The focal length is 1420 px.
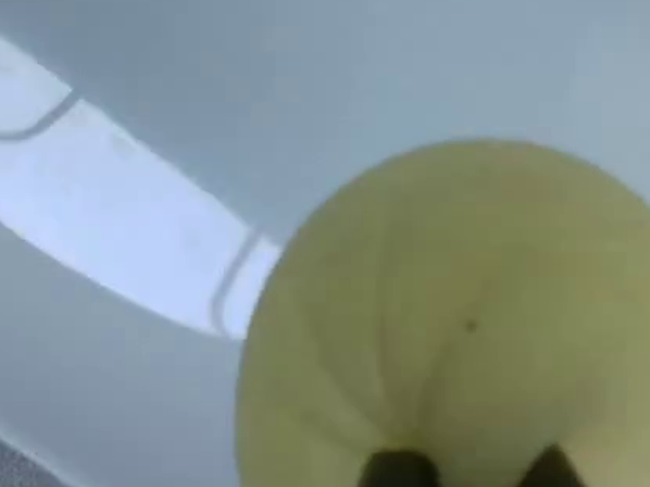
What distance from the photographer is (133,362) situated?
25.2cm

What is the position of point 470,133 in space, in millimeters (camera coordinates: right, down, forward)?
(22, -17, 218)

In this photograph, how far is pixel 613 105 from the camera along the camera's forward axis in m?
0.207

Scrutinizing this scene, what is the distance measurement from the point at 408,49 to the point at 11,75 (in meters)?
0.073

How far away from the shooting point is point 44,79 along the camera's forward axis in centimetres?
24.6

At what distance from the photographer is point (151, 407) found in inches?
9.97

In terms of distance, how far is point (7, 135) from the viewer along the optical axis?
0.252 meters

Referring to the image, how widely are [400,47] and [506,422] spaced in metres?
0.115

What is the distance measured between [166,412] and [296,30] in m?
0.073

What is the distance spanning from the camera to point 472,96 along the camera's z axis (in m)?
0.216

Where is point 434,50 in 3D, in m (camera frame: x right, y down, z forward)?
(0.017, -0.030, 0.217)

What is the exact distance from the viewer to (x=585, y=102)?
0.686 feet

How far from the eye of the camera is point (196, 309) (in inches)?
9.67

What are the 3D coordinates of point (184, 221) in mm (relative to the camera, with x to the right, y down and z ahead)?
(-24, -4, 242)

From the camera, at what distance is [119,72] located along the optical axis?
240 millimetres
